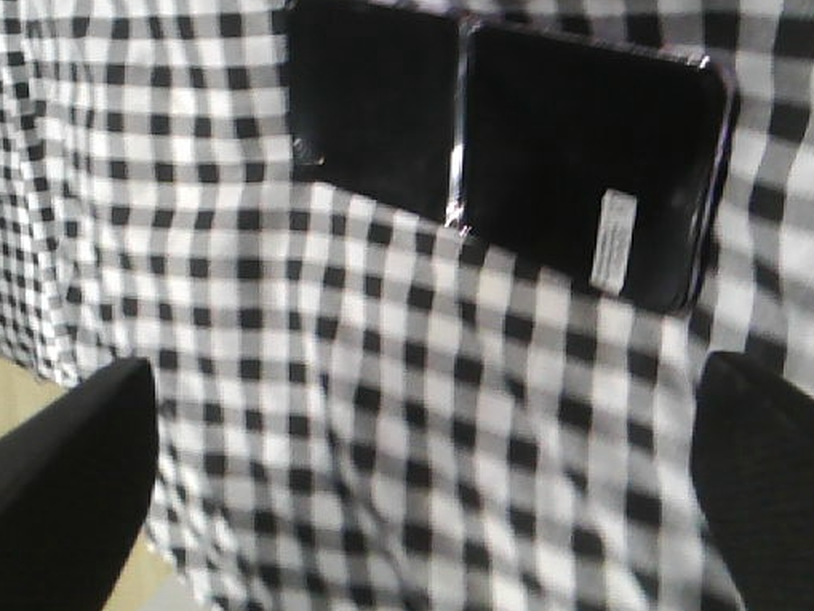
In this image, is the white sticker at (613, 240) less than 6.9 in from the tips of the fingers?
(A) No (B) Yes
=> (B)
